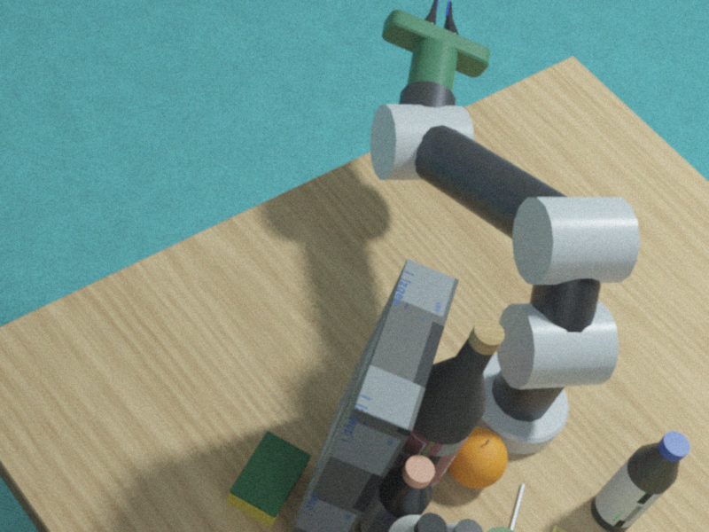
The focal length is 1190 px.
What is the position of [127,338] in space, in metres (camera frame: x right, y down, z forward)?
(-0.261, 0.083, 1.369)

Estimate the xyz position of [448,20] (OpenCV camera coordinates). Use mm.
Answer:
(126, -327, 1594)

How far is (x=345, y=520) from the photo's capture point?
1.194 metres

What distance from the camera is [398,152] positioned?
144.0 centimetres

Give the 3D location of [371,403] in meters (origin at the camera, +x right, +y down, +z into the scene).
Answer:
(0.015, 0.122, 1.055)

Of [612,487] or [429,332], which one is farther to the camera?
[612,487]

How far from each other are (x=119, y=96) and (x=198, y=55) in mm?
221

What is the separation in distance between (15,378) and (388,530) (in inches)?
17.22

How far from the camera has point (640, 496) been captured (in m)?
1.309

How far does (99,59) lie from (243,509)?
145.2 cm

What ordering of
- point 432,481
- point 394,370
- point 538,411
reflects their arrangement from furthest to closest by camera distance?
point 538,411, point 432,481, point 394,370

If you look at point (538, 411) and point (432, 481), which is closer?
point (432, 481)

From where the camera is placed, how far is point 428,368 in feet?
3.588

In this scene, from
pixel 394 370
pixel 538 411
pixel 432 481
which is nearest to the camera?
pixel 394 370

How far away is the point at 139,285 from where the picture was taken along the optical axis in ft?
4.651

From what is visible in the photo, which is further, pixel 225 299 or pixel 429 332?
pixel 225 299

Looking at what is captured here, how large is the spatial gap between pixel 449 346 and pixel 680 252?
41.6 cm

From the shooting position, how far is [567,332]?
4.231 ft

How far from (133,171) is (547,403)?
1.202 meters

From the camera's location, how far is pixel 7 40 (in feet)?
8.029

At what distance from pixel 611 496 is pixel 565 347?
0.192 m

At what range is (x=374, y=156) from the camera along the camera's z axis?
4.952ft

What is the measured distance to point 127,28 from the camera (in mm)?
2556
